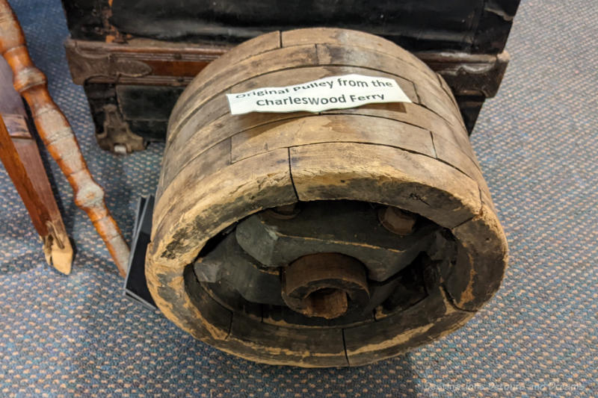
The longest measurement of the white label is around 18.1 cm.
The camera sees the pulley drum at a depth of 89.1 cm.
The real-world width of the pulley drum is close to 37.7 cm.
